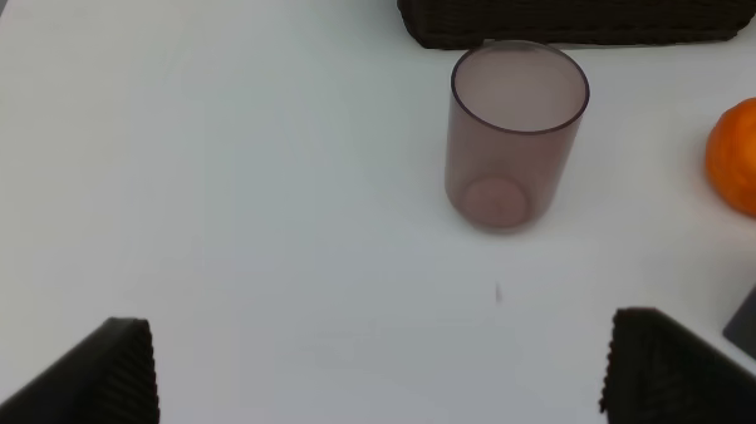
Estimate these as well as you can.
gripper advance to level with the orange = 29.9 centimeters
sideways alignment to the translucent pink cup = Right: 8.4 centimeters
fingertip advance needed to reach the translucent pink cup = 28.5 centimeters
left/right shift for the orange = Right: 20.8 centimeters
